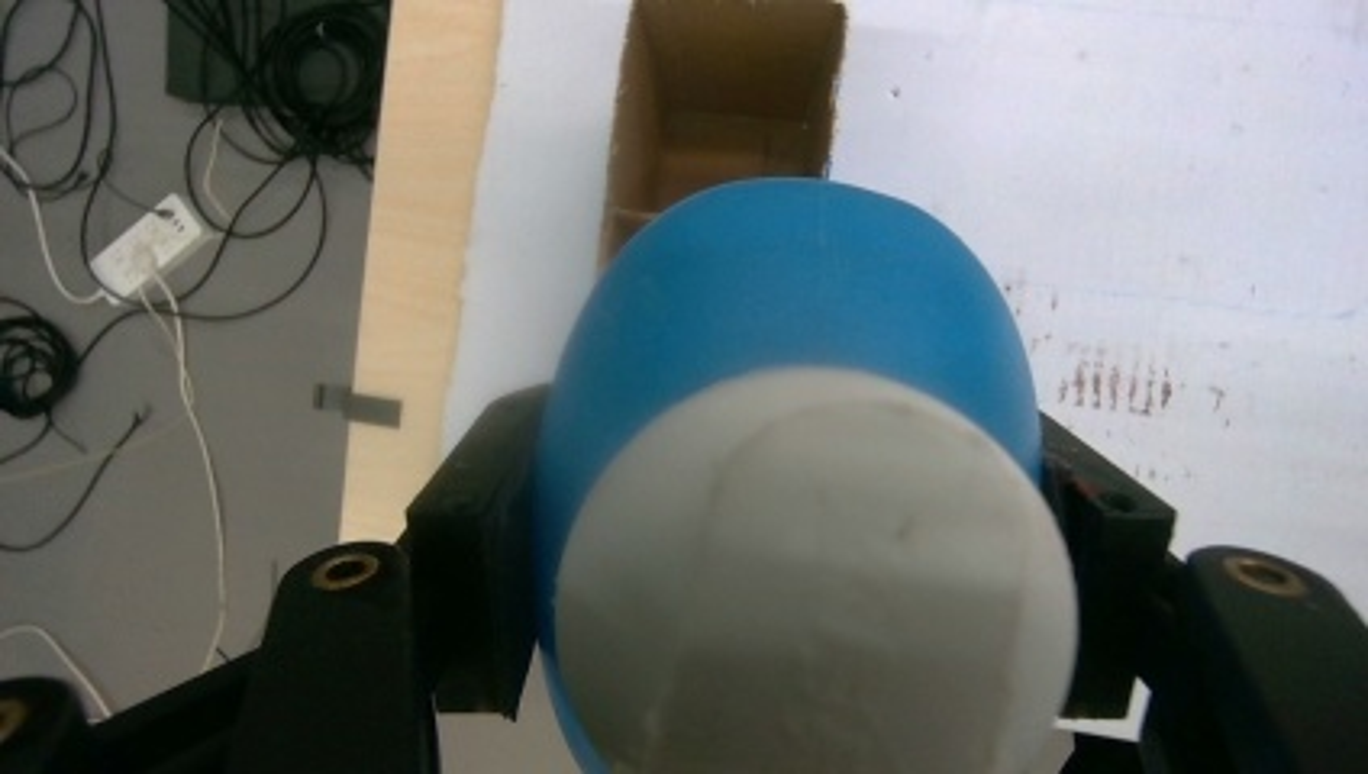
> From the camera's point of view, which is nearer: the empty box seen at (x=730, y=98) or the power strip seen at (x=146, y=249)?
The empty box
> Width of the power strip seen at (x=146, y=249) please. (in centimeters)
9.7 centimeters
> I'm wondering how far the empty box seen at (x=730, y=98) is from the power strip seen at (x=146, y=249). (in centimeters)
125.7 centimeters
